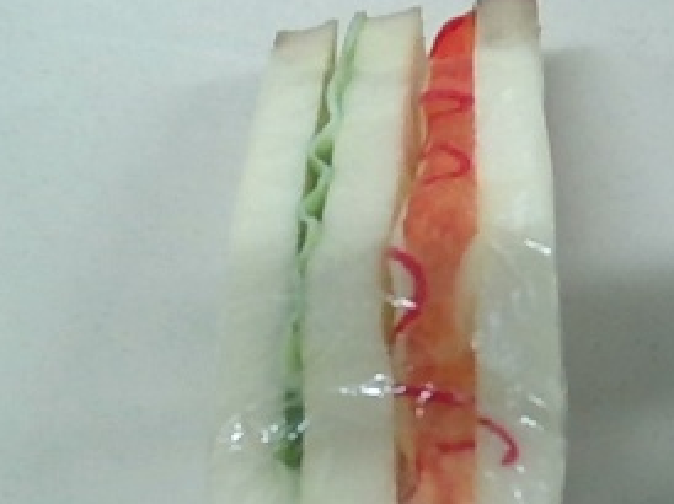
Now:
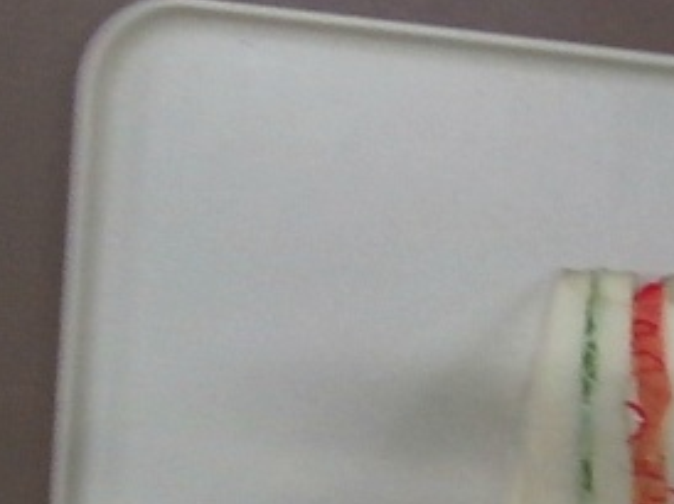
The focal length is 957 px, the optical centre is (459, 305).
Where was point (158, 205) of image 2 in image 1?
out of view
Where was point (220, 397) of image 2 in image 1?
out of view
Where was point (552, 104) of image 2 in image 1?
out of view
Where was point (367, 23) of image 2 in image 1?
out of view
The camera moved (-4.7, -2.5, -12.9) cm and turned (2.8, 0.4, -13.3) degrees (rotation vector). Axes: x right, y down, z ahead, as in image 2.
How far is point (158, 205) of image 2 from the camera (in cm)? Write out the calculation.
Same point in image 1: out of view, so can't triangulate
Estimated depth ≈ 34.1 cm
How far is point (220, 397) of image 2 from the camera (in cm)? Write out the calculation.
Same point in image 1: out of view, so can't triangulate
Estimated depth ≈ 35.0 cm
